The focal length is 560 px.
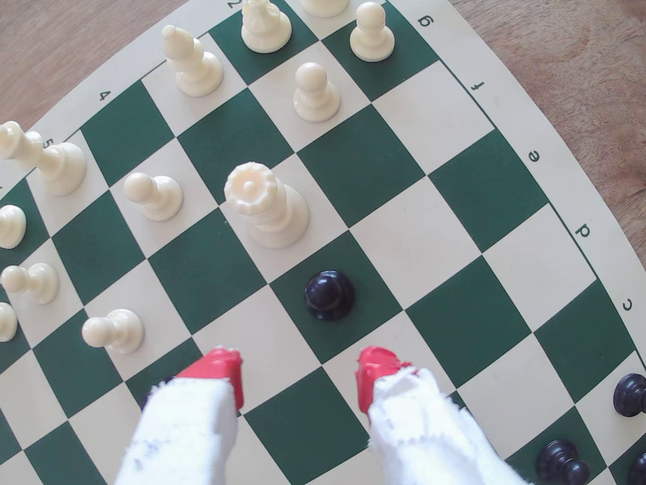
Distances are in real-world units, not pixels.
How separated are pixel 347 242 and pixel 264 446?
8.6 centimetres

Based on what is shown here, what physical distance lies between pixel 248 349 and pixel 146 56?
0.14m

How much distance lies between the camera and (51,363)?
0.711 feet

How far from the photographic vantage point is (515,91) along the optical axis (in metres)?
0.21

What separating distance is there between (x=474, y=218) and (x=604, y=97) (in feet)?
0.29

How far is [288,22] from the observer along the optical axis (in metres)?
0.22

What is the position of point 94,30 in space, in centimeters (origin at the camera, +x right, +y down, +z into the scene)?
(-11.5, -10.9, 24.1)

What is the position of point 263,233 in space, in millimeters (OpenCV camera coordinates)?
(-22, -3, 204)

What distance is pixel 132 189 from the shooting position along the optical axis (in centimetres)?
19.3

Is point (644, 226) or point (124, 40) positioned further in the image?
point (124, 40)

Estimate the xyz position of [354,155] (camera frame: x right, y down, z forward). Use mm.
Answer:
(12, -34, 217)

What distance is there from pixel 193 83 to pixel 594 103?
6.91 inches

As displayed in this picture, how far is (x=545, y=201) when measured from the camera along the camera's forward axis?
20.6cm

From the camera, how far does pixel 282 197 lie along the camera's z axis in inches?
6.89

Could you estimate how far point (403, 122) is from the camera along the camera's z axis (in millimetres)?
217

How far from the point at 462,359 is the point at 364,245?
58 millimetres

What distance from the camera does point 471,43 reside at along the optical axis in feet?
0.72

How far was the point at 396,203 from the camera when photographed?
0.21 metres
